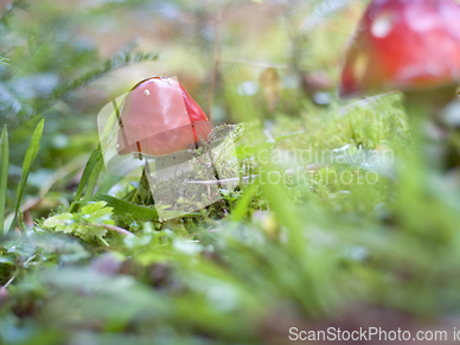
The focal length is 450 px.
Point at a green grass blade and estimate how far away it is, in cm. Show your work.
Location: (27, 166)
Endpoints: (12, 228), (40, 120)
Span in the image = √((40 - 12)² + (228 - 120)²) = 112 px
Physical span ≈ 5.4 cm
Depth = focal length · physical span / span in the image = 450 · 5.4 / 112 = 21.7 cm
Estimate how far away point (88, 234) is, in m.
0.20
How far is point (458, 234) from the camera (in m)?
0.12
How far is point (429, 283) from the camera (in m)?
0.12
